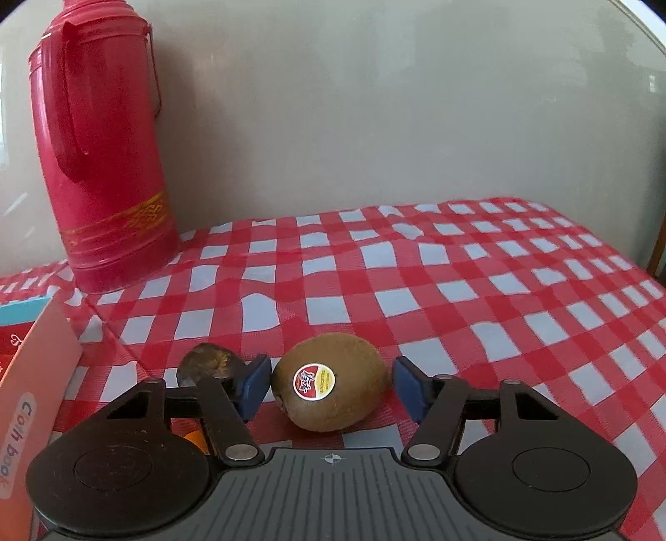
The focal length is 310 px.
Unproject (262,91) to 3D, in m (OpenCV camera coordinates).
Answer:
(-0.088, -0.244, 0.325)

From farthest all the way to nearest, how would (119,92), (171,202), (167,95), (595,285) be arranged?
(171,202) > (167,95) > (595,285) > (119,92)

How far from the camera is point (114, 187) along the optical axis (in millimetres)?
233

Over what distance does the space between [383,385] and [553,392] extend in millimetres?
118

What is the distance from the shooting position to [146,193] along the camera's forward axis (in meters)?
0.269

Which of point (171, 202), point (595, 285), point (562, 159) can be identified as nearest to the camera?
point (595, 285)

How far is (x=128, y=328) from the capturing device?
223 mm

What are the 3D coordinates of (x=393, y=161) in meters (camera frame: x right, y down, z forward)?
(0.084, -0.176, 0.402)

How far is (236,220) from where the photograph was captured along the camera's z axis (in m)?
0.409

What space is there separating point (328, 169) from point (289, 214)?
82 millimetres

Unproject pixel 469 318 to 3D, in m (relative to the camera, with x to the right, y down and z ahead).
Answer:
(0.102, 0.023, 0.216)

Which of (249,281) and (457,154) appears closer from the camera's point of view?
(249,281)

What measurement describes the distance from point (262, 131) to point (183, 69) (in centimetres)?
14.2

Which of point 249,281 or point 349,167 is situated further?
point 349,167

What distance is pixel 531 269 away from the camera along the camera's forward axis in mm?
272

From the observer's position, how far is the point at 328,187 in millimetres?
409

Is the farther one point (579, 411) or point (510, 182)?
point (510, 182)

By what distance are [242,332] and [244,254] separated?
122mm

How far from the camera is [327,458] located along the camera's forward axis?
60 mm

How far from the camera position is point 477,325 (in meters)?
0.210

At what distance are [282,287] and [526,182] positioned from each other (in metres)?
0.460

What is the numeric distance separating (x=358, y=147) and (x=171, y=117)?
0.252m

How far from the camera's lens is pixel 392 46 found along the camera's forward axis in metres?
0.311
